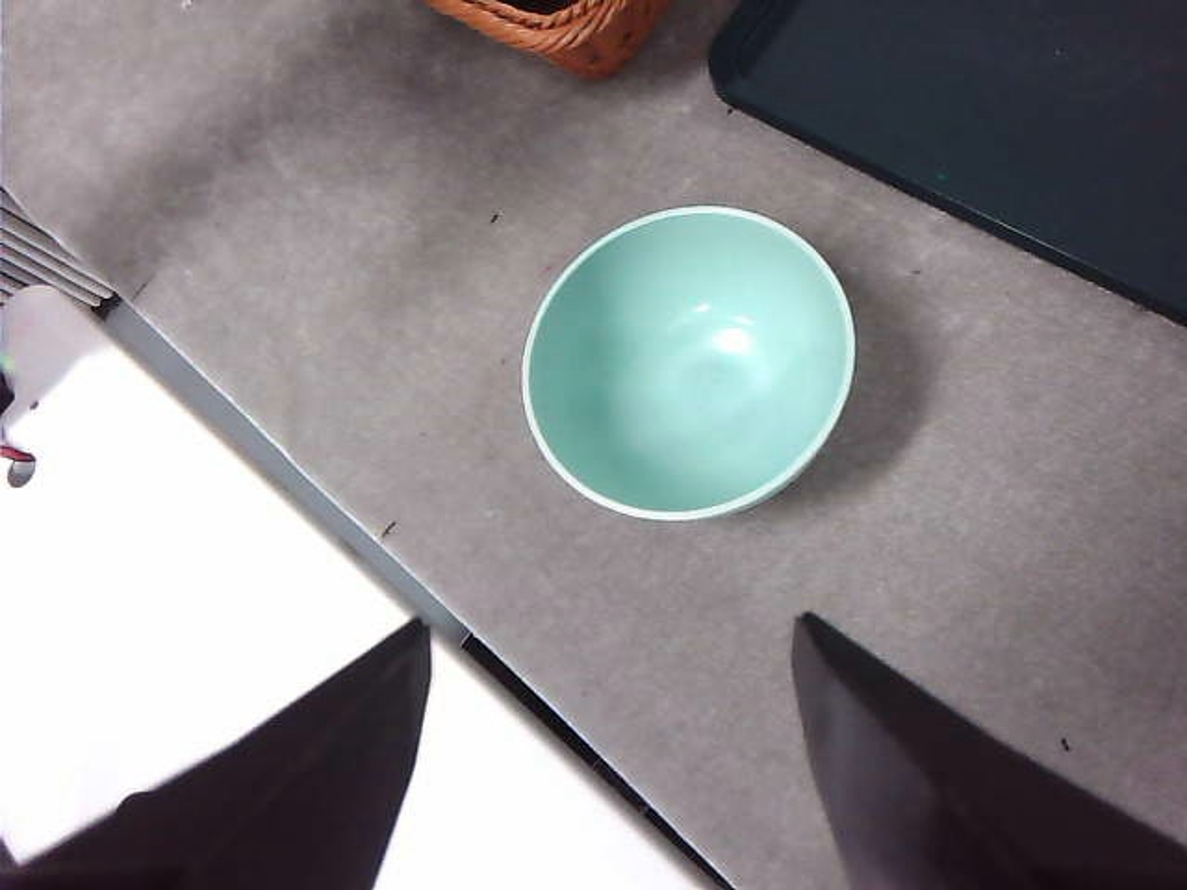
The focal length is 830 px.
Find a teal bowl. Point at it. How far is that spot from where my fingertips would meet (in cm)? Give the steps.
Where the fingertips would meet: at (614, 643), depth ≈ 12.3 cm
Teal bowl: at (690, 351), depth ≈ 35.5 cm
Forward = object depth - fingertip depth = 35.5 - 12.3 = 23.2 cm
Right of the fingertips ≈ 3.4 cm
Down from the fingertips ≈ -6.8 cm
Straight-line distance = sqrt(forward^2 + right^2 + down^2) = sqrt(23.2^2 + 3.4^2 + (-6.8)^2) = 24.4 cm
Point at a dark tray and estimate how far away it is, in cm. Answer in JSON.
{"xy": [1028, 115], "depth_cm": 34.0}
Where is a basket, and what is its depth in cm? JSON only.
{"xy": [587, 38], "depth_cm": 35.7}
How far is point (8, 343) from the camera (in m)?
0.486
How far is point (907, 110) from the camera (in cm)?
35.8
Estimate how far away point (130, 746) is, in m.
0.379
